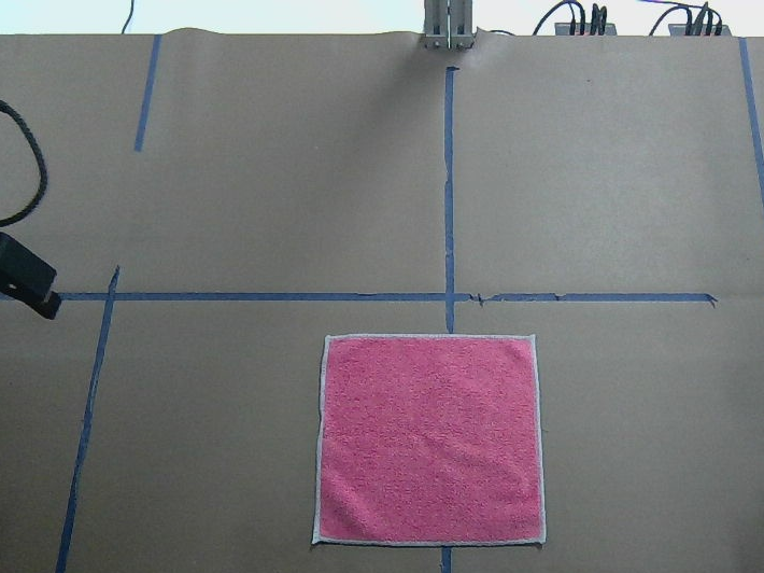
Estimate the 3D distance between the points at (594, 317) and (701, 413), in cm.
16.5
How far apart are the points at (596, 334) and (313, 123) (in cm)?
46.3
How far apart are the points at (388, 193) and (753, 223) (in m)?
0.457
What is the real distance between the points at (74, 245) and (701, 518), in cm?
80.5
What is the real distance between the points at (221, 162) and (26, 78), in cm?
30.8
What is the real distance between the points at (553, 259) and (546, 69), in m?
0.293
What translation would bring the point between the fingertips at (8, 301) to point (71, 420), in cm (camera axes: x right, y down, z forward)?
-4.1, 11.2, 18.3
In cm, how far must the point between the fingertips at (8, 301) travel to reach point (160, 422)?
22.5
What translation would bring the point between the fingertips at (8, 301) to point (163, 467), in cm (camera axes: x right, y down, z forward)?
6.6, 16.3, 17.0
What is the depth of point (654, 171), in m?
0.972
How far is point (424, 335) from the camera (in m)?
0.877
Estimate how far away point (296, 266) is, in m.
0.912
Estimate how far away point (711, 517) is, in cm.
80.9
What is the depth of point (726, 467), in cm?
82.7
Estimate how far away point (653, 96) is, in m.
1.012
